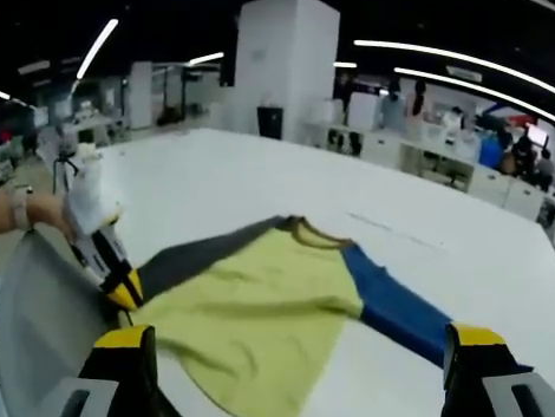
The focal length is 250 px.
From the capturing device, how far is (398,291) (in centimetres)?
36.9

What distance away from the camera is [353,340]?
0.29 meters

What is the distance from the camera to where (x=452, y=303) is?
33.6 cm

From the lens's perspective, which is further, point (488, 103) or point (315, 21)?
point (488, 103)

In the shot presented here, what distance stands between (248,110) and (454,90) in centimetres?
542.1

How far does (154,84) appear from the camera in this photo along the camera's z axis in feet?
17.21

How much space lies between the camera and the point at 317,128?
3.35 metres

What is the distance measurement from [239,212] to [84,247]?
0.40 meters

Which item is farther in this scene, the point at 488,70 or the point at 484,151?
the point at 488,70

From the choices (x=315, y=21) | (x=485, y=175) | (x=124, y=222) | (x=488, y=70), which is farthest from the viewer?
(x=488, y=70)

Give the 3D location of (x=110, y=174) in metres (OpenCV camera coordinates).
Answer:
(-0.719, -0.152, 0.895)

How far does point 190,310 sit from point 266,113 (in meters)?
2.56

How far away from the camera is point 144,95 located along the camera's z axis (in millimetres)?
5181

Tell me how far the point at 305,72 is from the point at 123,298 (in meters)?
3.21

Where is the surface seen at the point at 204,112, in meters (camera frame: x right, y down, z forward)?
(-2.065, -2.678, 6.472)

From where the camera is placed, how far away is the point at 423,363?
24.2 centimetres

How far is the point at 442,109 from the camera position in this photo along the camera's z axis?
5.16 m

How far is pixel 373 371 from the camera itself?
9.58 inches

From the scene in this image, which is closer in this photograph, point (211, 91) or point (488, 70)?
point (488, 70)

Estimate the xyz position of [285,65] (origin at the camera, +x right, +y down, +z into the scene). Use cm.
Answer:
(6.1, -174.4, 270.1)

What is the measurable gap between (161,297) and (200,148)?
3.595ft

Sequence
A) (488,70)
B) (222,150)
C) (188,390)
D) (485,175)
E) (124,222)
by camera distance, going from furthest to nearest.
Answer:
(488,70), (485,175), (222,150), (124,222), (188,390)

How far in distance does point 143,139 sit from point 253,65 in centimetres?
209.6
